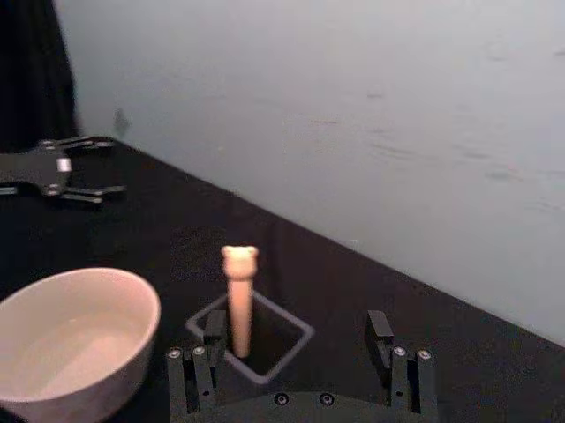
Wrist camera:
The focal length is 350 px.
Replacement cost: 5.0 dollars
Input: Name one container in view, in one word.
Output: Bowl
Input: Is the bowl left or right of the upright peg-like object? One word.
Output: Left
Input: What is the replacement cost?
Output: The replacement cost is 5.0 dollars.
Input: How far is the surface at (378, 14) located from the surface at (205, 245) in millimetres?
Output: 365 mm.
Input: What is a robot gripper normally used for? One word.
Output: Grasping
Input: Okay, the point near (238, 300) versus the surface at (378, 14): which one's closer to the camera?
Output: The point near (238, 300).
